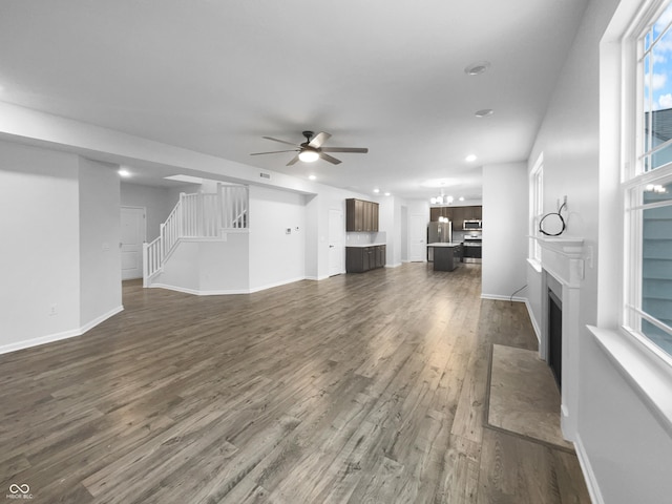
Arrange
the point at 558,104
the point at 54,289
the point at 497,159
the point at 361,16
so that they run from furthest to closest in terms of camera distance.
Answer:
1. the point at 497,159
2. the point at 54,289
3. the point at 558,104
4. the point at 361,16

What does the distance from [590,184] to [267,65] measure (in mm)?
2413

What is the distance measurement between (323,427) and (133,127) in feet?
13.6

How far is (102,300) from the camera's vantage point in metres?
4.61

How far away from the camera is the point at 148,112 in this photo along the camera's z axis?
3375 millimetres

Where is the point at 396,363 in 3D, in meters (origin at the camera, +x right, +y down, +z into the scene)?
(0.61, 1.13, 3.03)

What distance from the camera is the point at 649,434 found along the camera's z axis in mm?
1021

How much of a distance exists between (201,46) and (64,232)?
3.28 m

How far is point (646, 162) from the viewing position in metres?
1.35

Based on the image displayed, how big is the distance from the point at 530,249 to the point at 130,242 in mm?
9452

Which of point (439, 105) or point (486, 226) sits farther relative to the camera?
point (486, 226)

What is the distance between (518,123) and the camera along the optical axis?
143 inches

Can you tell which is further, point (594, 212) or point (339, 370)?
point (339, 370)

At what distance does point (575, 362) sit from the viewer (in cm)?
184

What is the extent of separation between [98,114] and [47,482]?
352 cm

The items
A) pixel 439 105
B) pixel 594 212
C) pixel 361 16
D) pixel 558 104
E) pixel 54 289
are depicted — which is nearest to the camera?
pixel 594 212

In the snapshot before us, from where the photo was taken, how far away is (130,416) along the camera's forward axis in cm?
219

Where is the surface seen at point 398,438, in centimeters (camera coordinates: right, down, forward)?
(40, 119, 193)

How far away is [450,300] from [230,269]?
4.61 meters

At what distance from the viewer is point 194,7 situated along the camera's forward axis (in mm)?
1820

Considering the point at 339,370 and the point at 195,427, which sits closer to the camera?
the point at 195,427

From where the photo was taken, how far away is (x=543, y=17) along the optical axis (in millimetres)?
1893

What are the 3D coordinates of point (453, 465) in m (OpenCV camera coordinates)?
(0.66, 1.21, 1.70)
